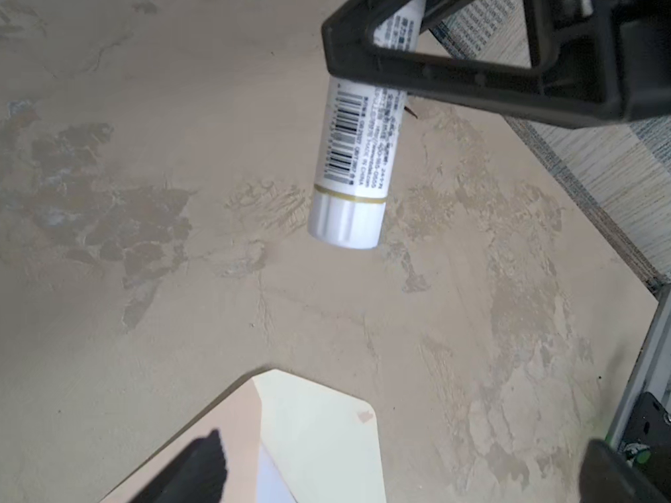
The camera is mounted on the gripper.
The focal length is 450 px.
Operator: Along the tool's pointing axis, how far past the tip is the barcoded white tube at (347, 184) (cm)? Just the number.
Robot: 6.9
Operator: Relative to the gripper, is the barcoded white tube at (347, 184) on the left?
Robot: yes
